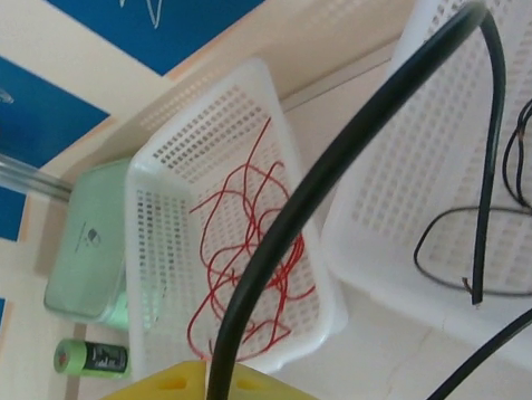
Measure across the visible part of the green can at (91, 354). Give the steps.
True size ≈ 4.6 cm
Endpoints: (90, 375), (93, 342)
Size in pixels = √((93 - 90)² + (375 - 342)²) = 33 px
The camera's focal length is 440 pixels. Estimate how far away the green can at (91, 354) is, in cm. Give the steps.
Depth = focal length · true size / size in pixels = 440 · 4.6 / 33 = 61.3 cm
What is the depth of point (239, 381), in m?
0.083
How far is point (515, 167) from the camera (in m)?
0.365
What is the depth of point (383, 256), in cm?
38.2
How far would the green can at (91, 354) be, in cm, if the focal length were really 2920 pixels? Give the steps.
Depth = focal length · true size / size in pixels = 2920 · 4.6 / 33 = 407.0 cm
